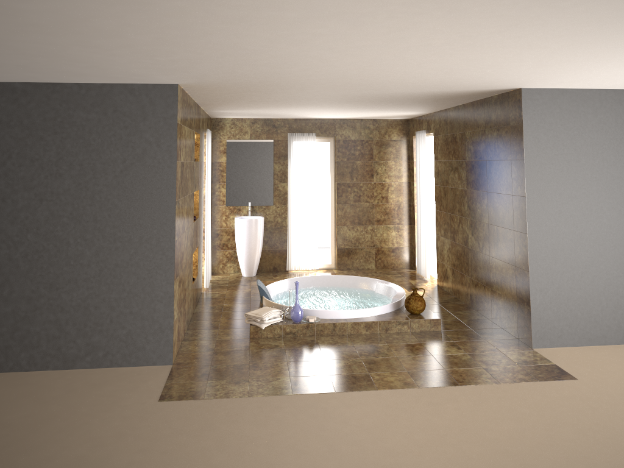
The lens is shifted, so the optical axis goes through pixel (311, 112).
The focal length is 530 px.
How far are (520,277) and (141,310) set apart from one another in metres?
3.63

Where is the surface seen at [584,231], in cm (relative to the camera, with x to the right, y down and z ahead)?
(268, 116, 517)

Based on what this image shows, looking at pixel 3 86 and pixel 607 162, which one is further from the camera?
pixel 607 162

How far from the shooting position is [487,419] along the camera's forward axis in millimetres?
3639

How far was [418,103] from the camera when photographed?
6581mm

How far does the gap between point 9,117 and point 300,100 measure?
9.76 feet

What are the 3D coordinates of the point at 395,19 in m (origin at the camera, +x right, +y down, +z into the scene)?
(0.43, -0.48, 2.68)

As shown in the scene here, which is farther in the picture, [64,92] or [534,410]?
[64,92]

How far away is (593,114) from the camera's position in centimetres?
529

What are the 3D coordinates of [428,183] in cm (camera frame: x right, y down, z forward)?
(192, 116, 868)

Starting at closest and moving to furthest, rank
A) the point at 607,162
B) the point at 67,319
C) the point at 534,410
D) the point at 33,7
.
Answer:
the point at 33,7
the point at 534,410
the point at 67,319
the point at 607,162

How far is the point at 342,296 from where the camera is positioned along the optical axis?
6659 millimetres

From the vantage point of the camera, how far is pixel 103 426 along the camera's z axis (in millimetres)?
3561

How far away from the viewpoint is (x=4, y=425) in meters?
3.59

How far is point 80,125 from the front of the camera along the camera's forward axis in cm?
474

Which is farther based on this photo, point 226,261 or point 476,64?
point 226,261

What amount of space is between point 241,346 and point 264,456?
6.41ft

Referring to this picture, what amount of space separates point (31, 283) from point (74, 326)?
1.76 feet

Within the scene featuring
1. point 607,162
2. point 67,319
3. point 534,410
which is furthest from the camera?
point 607,162

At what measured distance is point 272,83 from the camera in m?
4.88

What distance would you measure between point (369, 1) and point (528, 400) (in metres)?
3.34

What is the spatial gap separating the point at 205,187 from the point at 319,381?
4536 millimetres

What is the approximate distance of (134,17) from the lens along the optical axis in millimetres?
2630
